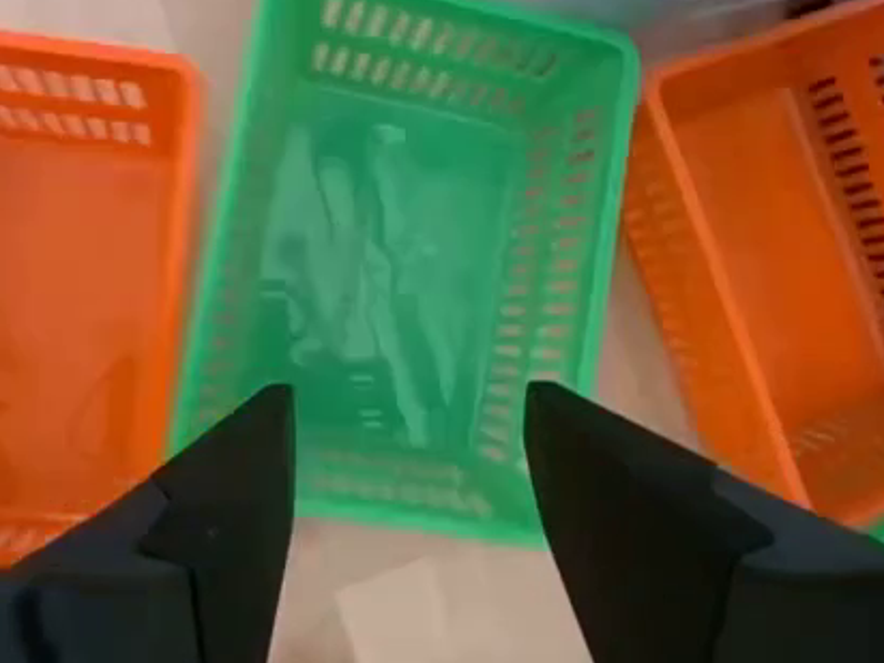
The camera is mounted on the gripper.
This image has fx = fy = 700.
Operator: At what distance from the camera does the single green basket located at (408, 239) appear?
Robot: 0.248 m
